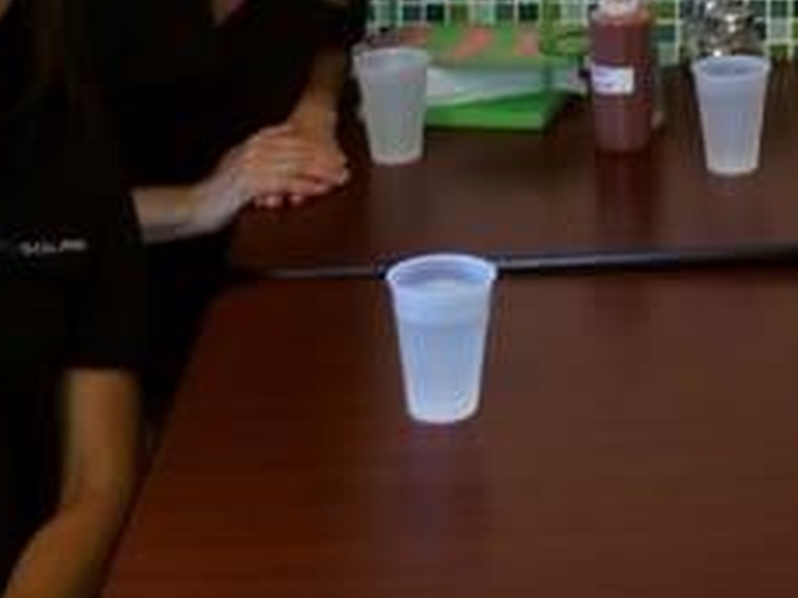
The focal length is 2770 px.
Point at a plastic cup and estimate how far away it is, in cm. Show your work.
Location: (442, 330)
Edges: (442, 253), (442, 421)
Apparent size = 421 − 253 = 168 px
Actual size ≈ 11.9 cm
Distance from the camera = focal length × actual size / apparent size = 2770 × 11.9 / 168 = 196.2 cm
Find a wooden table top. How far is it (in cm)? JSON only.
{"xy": [603, 508], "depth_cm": 185.5}
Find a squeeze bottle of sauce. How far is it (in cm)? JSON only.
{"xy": [624, 61], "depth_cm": 252.3}
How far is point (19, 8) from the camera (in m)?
2.221
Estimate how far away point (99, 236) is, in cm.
218.7
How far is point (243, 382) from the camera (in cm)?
205.3
